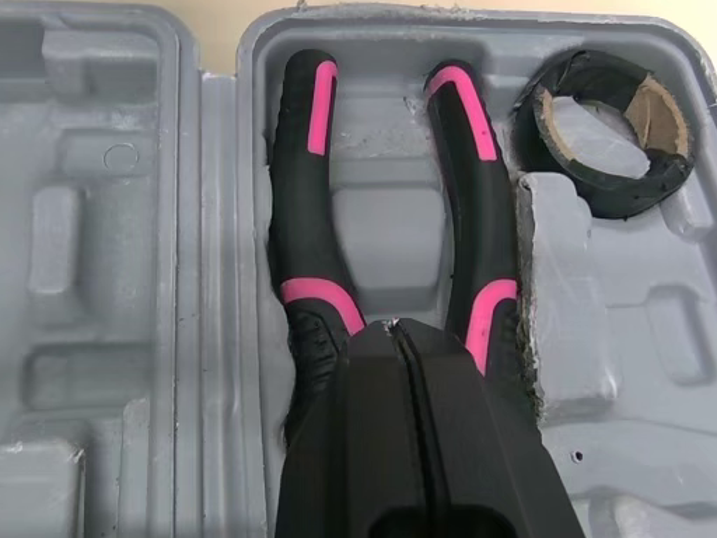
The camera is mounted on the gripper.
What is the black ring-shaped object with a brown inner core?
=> It looks like a roll of black tape.
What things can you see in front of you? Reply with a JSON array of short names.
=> ["grey plastic case", "tool with black and pink handles", "roll of black tape"]
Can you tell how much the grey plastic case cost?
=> No, I can't tell its price from the photo.
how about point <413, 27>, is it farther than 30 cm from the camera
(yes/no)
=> no
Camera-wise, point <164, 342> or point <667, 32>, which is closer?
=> Point <164, 342> and point <667, 32> differ in depth, and the closer of them is point <164, 342>.
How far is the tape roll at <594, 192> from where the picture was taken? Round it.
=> The z-distance from the camera to the tape roll at <594, 192> is 13 cm.
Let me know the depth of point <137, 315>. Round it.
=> In camera coordinates, point <137, 315> has a depth of 11 cm.
